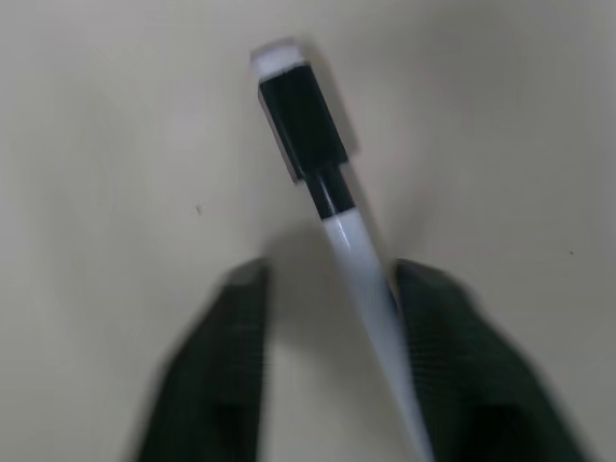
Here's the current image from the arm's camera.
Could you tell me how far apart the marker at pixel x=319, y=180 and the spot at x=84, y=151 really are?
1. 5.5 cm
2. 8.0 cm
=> 1
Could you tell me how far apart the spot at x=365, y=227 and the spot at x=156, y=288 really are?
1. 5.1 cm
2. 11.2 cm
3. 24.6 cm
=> 1
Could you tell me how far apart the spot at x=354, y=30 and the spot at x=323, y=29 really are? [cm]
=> 0.7 cm
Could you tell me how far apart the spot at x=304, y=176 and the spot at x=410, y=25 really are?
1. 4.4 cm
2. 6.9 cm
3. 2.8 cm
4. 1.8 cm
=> 1
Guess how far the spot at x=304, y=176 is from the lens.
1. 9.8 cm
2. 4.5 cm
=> 1
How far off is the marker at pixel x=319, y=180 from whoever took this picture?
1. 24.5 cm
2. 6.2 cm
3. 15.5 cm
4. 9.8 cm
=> 4
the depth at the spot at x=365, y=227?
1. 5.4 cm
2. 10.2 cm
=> 2
